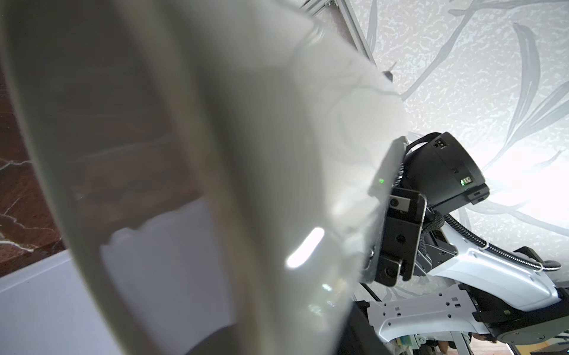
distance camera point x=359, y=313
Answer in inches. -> Somewhere near 2.9 inches.
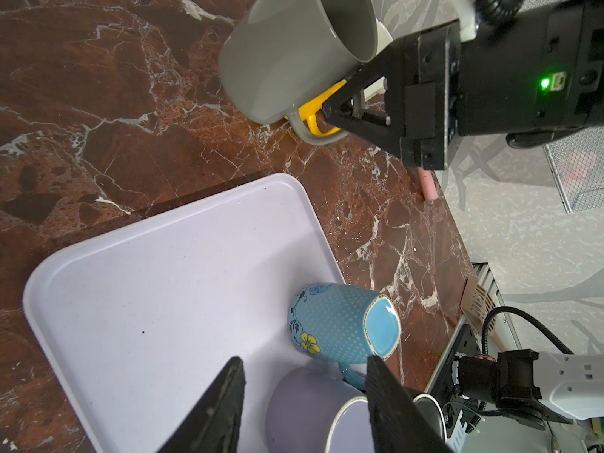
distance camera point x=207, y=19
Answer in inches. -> Somewhere near 12.5 inches.
